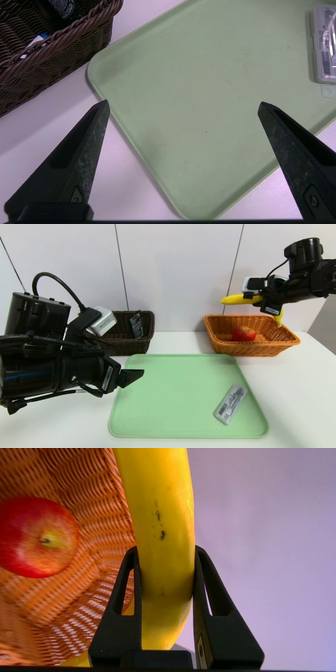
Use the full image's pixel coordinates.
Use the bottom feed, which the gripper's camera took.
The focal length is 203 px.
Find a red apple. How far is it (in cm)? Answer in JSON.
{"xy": [30, 535], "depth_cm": 16.4}
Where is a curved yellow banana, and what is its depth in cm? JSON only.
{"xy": [163, 528], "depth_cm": 9.2}
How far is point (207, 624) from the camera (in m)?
0.08
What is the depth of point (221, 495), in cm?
32.7
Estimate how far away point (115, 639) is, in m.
0.07
